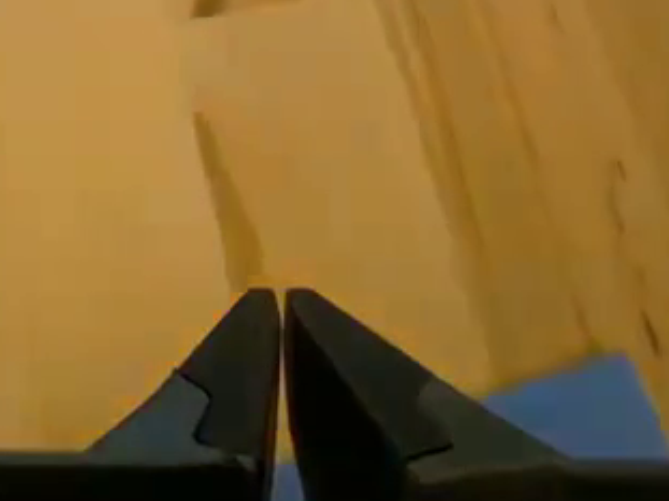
Prompt: Compared with pixel <229, 370>, is pixel <360, 39> farther from the camera? (Y/N)
Response: Y

Prompt: Measure how far pixel <102, 201> and pixel <229, 370> are from each other. Answer in centimeters. Use a full sentence.
Response: In the real scene, pixel <102, 201> and pixel <229, 370> are separated by 8cm, point to point.

Prompt: Are the camera and pixel <115, 392> more than 30cm apart? (Y/N)
Response: N

Prompt: From where this photo was taken, how far away is pixel <618, 394>, in centimeters? Use a full sentence.
Response: The depth at pixel <618, 394> is 15cm.

Prompt: i need the depth for pixel <102, 201>
Answer in centimeters. Use a full sentence.
Response: The distance from the camera to pixel <102, 201> comes out to 14cm.

